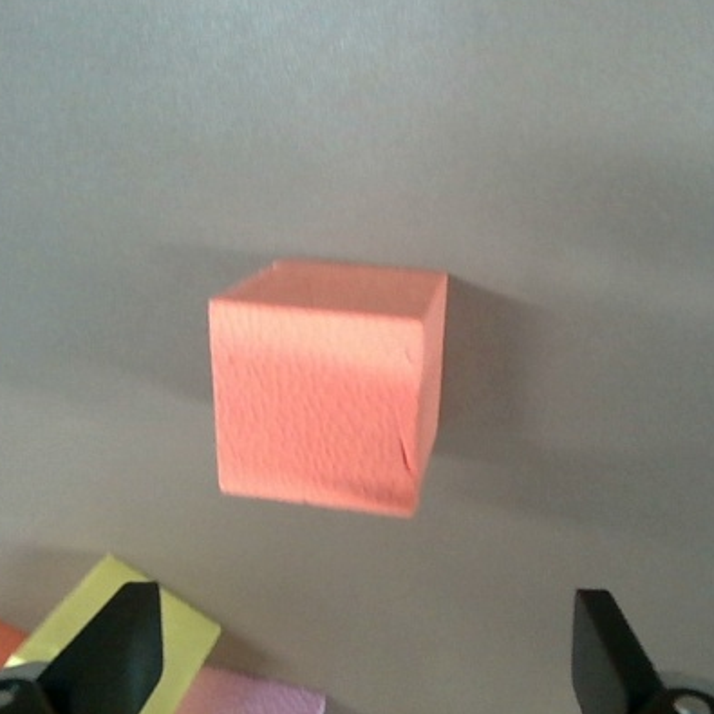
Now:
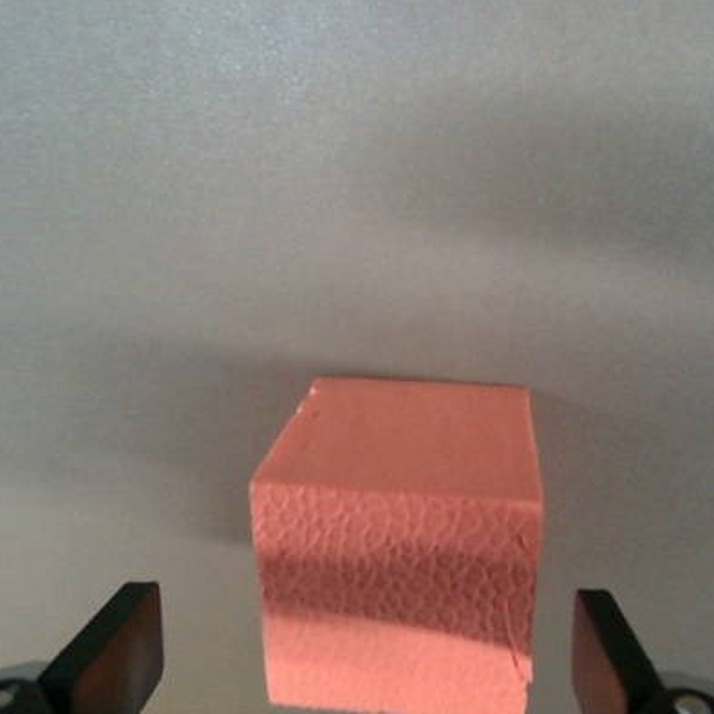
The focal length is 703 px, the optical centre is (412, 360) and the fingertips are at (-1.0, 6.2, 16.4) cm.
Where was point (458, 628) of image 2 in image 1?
[361, 427]
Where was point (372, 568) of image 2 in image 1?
[298, 375]
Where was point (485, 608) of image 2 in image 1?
[381, 410]
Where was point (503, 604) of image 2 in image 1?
[395, 407]
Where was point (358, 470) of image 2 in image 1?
[292, 299]
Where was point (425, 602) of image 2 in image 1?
[337, 405]
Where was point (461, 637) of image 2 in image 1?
[364, 434]
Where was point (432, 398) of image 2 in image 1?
[367, 272]
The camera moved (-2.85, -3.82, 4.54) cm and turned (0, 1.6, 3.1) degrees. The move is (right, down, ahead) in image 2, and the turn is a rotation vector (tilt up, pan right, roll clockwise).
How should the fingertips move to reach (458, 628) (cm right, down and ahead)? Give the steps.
In image 1: (361, 427)
Lens distortion: small
With the camera's turn undone = (361, 427) rotated by (0, -1.6, -3.1) degrees = (345, 430)
Shift in y = 430 - 628 = -198 px
Pixels from centre = 430 - 360 = 70 px
Depth = (focal length · move down - pixels from centre · move ahead) / shift = (703 · (-3.82) - 70 · 4.54) / (-198) = (-2685.46 - 317.8) / (-198) = -3003.26 / (-198) = 15.2 cm
Right of the camera = (x - centre x) · depth / focal length = (458 - 412) · 15.2 / 703 = 1.0 cm
Down from the camera = (y - centre y) · depth / focal length = (628 - 360) · 15.2 / 703 = 5.8 cm
From the fingertips = (right, down, depth) - fingertips = (1.0, 5.8, 15.2) - (-1.0, 6.2, 16.4) = (2.0, -0.4, -1.2) cm
If I closed now, would that point be between the fingertips? maybe
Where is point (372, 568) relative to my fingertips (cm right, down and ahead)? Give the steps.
In image 1: (298, 375)
Lens distortion: small
With the camera's turn undone = (298, 375) rotated by (0, -1.6, -3.1) degrees = (279, 382)
Shift in y = 382 - 568 = -186 px
Pixels from centre = 382 - 360 = 22 px
Depth = (focal length · move down - pixels from centre · move ahead) / shift = (703 · (-3.82) - 22 · 4.54) / (-186) = (-2685.46 - 99.88) / (-186) = -2785.34 / (-186) = 15.0 cm
Right of the camera = (x - centre x) · depth / focal length = (372 - 412) · 15.0 / 703 = -0.9 cm
Down from the camera = (y - centre y) · depth / focal length = (568 - 360) · 15.0 / 703 = 4.4 cm
From the fingertips = (right, down, depth) - fingertips = (-0.9, 4.4, 15.0) - (-1.0, 6.2, 16.4) = (0.1, -1.8, -1.4) cm
If I closed now, would that point be between the fingertips? no
